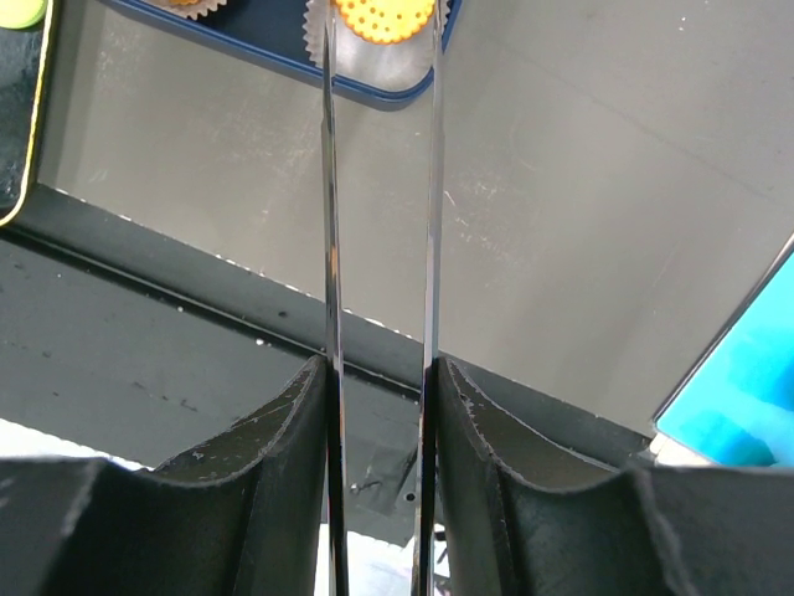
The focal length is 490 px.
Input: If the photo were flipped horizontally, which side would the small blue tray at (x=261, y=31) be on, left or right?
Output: right
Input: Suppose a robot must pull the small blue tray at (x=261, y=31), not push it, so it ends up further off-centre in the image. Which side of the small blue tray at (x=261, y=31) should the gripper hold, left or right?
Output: left
